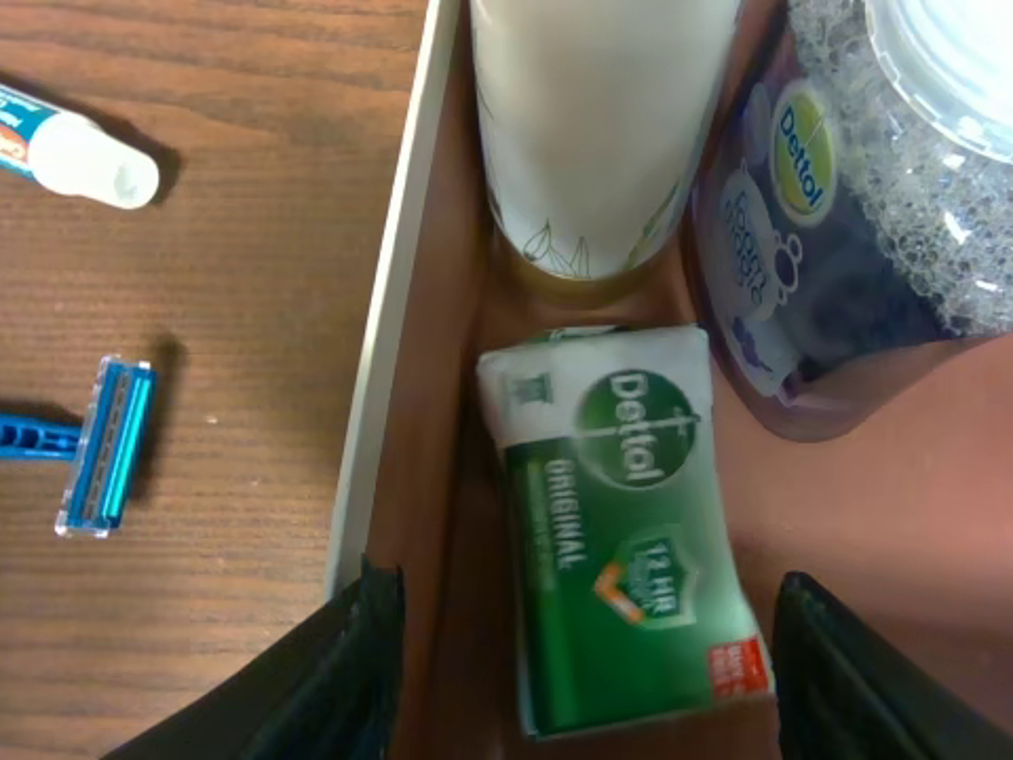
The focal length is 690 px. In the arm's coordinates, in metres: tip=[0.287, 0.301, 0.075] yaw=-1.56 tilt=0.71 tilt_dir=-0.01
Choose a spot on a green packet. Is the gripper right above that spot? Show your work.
Green packet: pixel (640, 630)
Spot straight below the gripper: (585, 611)
Gap right in the image ≈ 0.012 m
Gap up in the image ≈ -0.004 m
Image right, in the arm's axes = (cos(yaw), sin(yaw)) = (cos(-1.56), sin(-1.56)) = (0.011, -1.000)
Image up, in the arm's axes = (-sin(yaw), cos(yaw)) = (1.000, 0.011)
Move = gap right * image right + gap up * image up = 0.012 * (0.011, -1.000) + (-0.004) * (1.000, 0.011) = (-0.004, -0.012) m
Target = tip + move = (0.287, 0.301) + (-0.004, -0.012) = (0.283, 0.289) m
Length of the move = sqrt((-0.004)^2 + (-0.012)^2) = 0.013 m
Lined up (within 0.02 m)? 0.013 < 0.02, so yes
